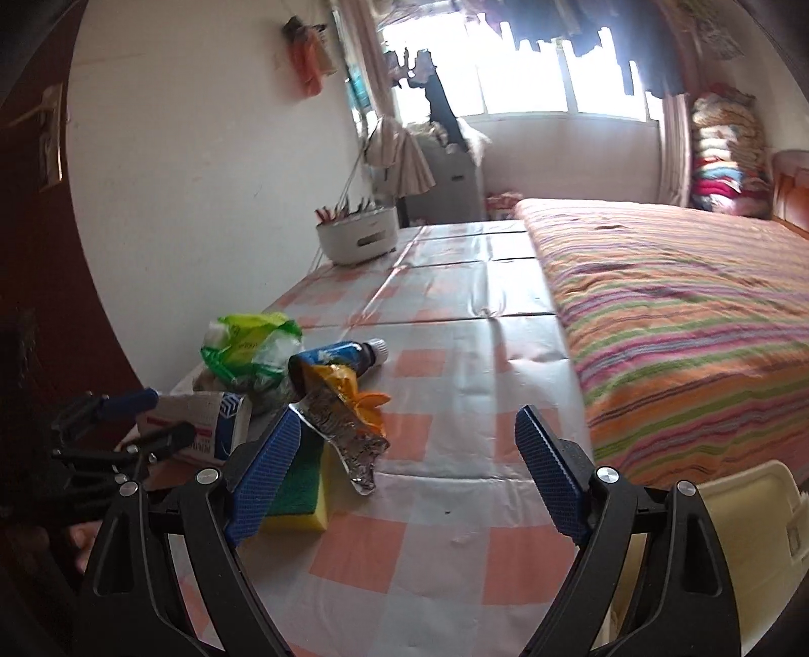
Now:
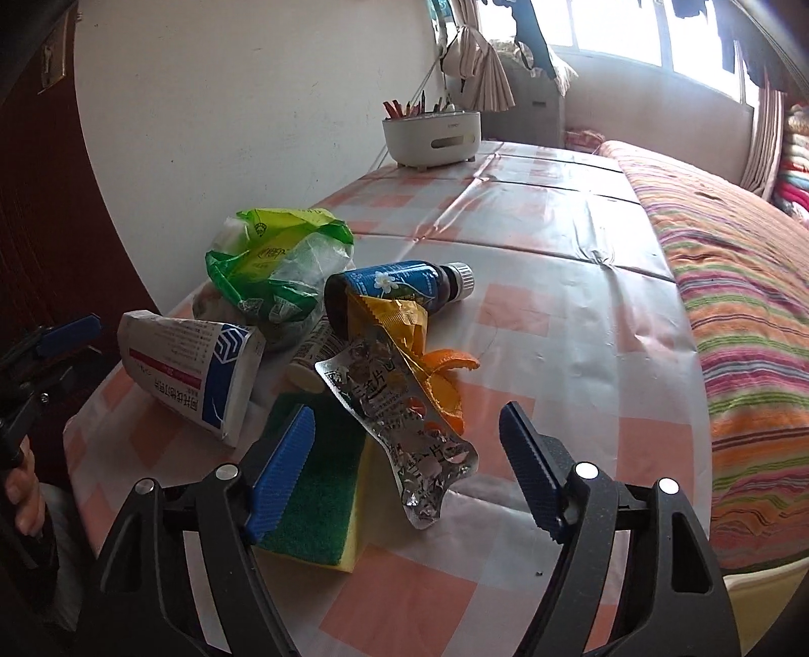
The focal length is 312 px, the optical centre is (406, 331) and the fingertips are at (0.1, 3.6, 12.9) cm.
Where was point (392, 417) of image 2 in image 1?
[337, 431]
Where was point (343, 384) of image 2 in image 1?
[306, 415]
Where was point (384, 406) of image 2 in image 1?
[332, 426]
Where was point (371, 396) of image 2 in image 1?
[324, 422]
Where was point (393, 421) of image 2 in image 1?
[338, 434]
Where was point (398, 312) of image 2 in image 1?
[333, 371]
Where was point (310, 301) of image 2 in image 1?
[279, 375]
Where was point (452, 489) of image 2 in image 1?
[382, 472]
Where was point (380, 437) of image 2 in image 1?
[332, 442]
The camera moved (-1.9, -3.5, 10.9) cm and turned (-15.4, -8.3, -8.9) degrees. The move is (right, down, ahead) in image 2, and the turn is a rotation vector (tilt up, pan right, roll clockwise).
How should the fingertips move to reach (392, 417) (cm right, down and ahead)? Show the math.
Match in image 1: (337, 431)
Lens distortion: small
Without the rotation = (337, 431) rotated by (15.4, 8.3, 8.9) degrees = (378, 335)
Parallax in y = 335 - 417 = -82 px
Pixels from centre = 335 - 331 = 4 px
Depth = (focal length × move down - pixels from centre × move ahead) / parallax = (312 × (-3.5) - 4 × 10.9) / (-82) = (-1092 - 43.6) / (-82) = -1135.6 / (-82) = 13.8 cm
Right of the camera = (x - centre x) × depth / focal length = (392 - 406) × 13.8 / 312 = -0.6 cm
Down from the camera = (y - centre y) × depth / focal length = (417 - 331) × 13.8 / 312 = 3.8 cm
Offset = (right, down, depth) - fingertips = (-0.6, 3.8, 13.8) - (0.1, 3.6, 12.9) = (-0.7, 0.2, 0.9) cm
If I closed now, would that point be between the fingertips? maybe
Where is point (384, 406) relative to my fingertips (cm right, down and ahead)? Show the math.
Match in image 1: (332, 426)
Lens distortion: small
Without the rotation = (332, 426) rotated by (15.4, 8.3, 8.9) degrees = (374, 330)
Parallax in y = 330 - 406 = -76 px
Pixels from centre = 330 - 331 = -1 px
Depth = (focal length × move down - pixels from centre × move ahead) / parallax = (312 × (-3.5) - (-1) × 10.9) / (-76) = (-1092 - (-10.9)) / (-76) = -1081.1 / (-76) = 14.2 cm
Right of the camera = (x - centre x) × depth / focal length = (384 - 406) × 14.2 / 312 = -1.0 cm
Down from the camera = (y - centre y) × depth / focal length = (406 - 331) × 14.2 / 312 = 3.4 cm
Offset = (right, down, depth) - fingertips = (-1.0, 3.4, 14.2) - (0.1, 3.6, 12.9) = (-1.1, -0.2, 1.3) cm
If I closed now, would that point be between the fingertips? maybe
